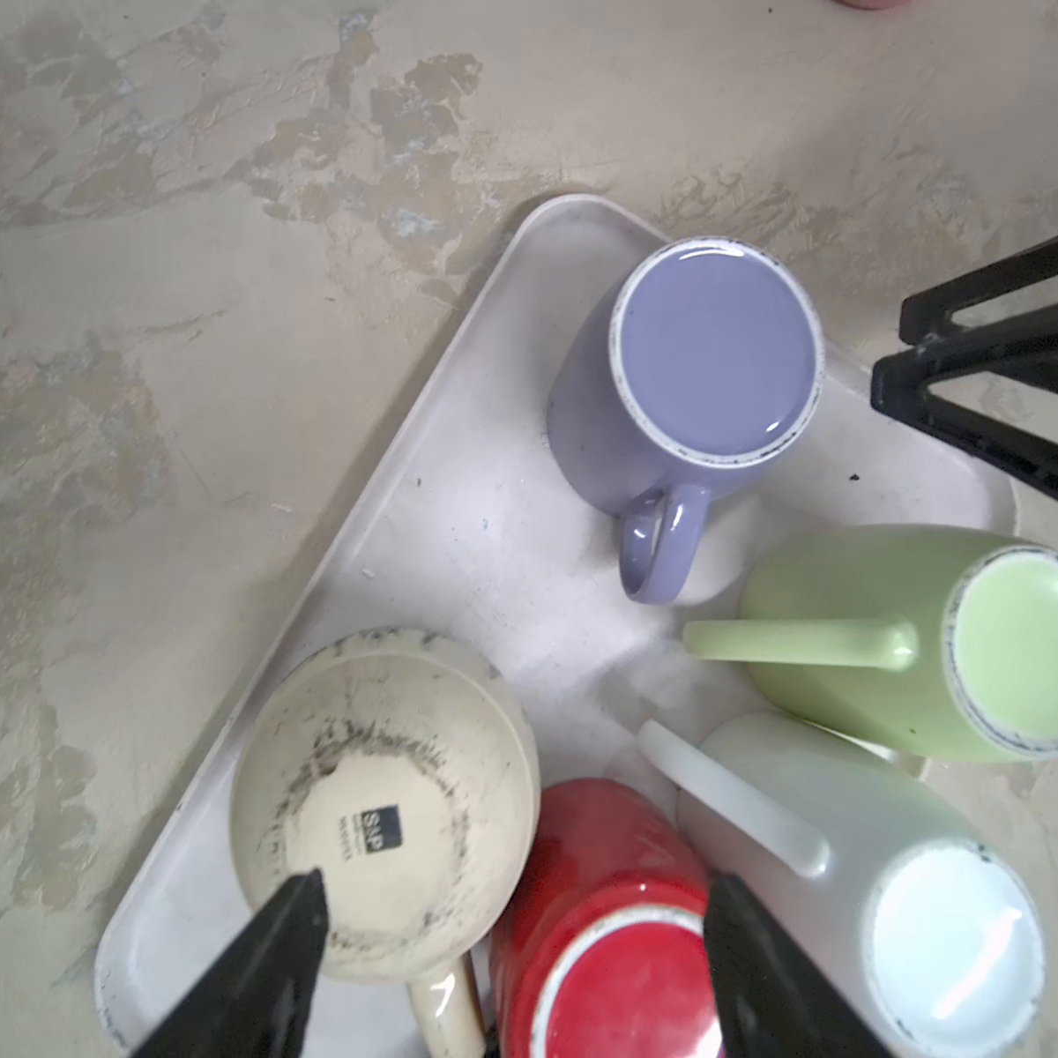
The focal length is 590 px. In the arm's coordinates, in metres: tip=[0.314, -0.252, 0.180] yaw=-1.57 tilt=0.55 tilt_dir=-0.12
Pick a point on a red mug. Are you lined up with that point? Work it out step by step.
Red mug: at (599, 960)
Going straight down, the gripper lands at: (488, 714)
Error right in the image: about 0.031 m
Error up in the image: about -0.062 m
Image right, in the arm's axes = (cos(yaw), sin(yaw)) = (cos(-1.57), sin(-1.57)) = (0.001, -1.000)
Image up, in the arm's axes = (-sin(yaw), cos(yaw)) = (1.000, 0.001)
Move = error right * image right + error up * image up = 0.031 * (0.001, -1.000) + (-0.062) * (1.000, 0.001) = (-0.062, -0.031) m
New position = tip + move = (0.314, -0.252) + (-0.062, -0.031) = (0.252, -0.283) m
Distance to move = sqrt((-0.062)^2 + (-0.031)^2) = 0.069 m
Lined up (within 0.02 m)? 0.069 >= 0.02, so no
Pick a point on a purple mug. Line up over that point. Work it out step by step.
Purple mug: at (687, 383)
Going straight down, the gripper lands at: (488, 714)
Error right in the image: about 0.064 m
Error up in the image: about 0.097 m
Image right, in the arm's axes = (cos(yaw), sin(yaw)) = (cos(-1.57), sin(-1.57)) = (0.001, -1.000)
Image up, in the arm's axes = (-sin(yaw), cos(yaw)) = (1.000, 0.001)
Move = error right * image right + error up * image up = 0.064 * (0.001, -1.000) + 0.097 * (1.000, 0.001) = (0.097, -0.064) m
New position = tip + move = (0.314, -0.252) + (0.097, -0.064) = (0.411, -0.316) m
Distance to move = sqrt(0.097^2 + (-0.064)^2) = 0.116 m
Lined up before the move (within 0.02 m)? 0.116 >= 0.02, so no
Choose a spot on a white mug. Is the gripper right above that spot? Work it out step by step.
White mug: at (869, 868)
Going straight down, the gripper lands at: (488, 714)
Error right in the image: about 0.107 m
Error up in the image: about -0.037 m
Image right, in the arm's axes = (cos(yaw), sin(yaw)) = (cos(-1.57), sin(-1.57)) = (0.001, -1.000)
Image up, in the arm's axes = (-sin(yaw), cos(yaw)) = (1.000, 0.001)
Move = error right * image right + error up * image up = 0.107 * (0.001, -1.000) + (-0.037) * (1.000, 0.001) = (-0.037, -0.107) m
New position = tip + move = (0.314, -0.252) + (-0.037, -0.107) = (0.277, -0.359) m
Distance to move = sqrt((-0.037)^2 + (-0.107)^2) = 0.113 m
Lined up (within 0.02 m)? 0.113 >= 0.02, so no
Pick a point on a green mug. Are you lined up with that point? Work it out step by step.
Green mug: at (934, 641)
Going straight down, the gripper lands at: (488, 714)
Error right in the image: about 0.130 m
Error up in the image: about 0.021 m
Image right, in the arm's axes = (cos(yaw), sin(yaw)) = (cos(-1.57), sin(-1.57)) = (0.001, -1.000)
Image up, in the arm's axes = (-sin(yaw), cos(yaw)) = (1.000, 0.001)
Move = error right * image right + error up * image up = 0.130 * (0.001, -1.000) + 0.021 * (1.000, 0.001) = (0.021, -0.130) m
New position = tip + move = (0.314, -0.252) + (0.021, -0.130) = (0.335, -0.382) m
Distance to move = sqrt(0.021^2 + (-0.130)^2) = 0.132 m
Lined up (within 0.02 m)? 0.132 >= 0.02, so no
